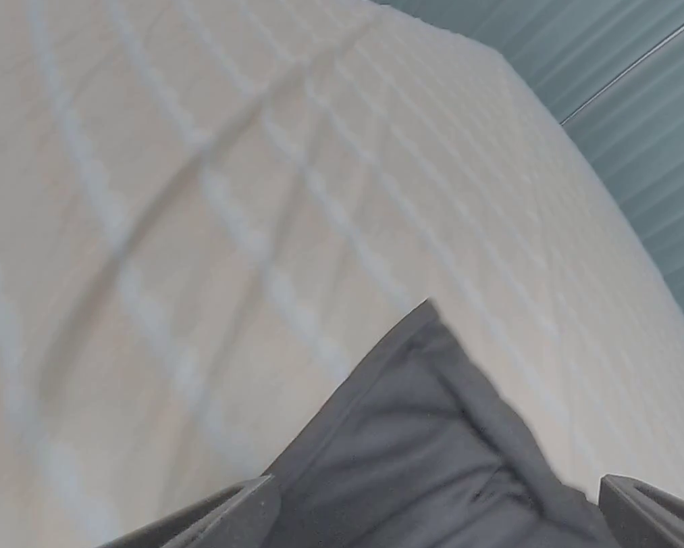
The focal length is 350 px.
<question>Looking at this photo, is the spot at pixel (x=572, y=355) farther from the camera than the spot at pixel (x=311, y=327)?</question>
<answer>yes</answer>
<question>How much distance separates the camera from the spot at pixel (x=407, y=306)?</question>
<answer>256 millimetres</answer>
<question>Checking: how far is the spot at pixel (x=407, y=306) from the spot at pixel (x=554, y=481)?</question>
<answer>178 millimetres</answer>
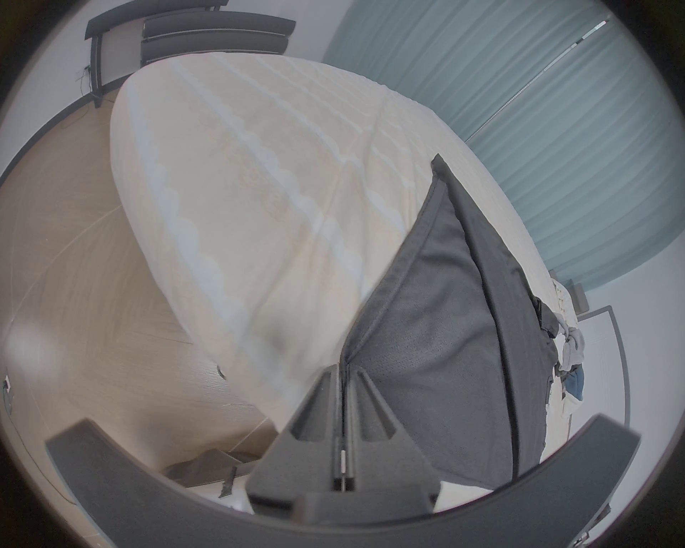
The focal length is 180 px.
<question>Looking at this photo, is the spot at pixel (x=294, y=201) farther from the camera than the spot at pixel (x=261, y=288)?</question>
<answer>yes</answer>
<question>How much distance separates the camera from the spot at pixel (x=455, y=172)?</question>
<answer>335 millimetres</answer>
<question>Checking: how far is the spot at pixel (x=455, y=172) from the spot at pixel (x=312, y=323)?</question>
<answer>434 millimetres</answer>
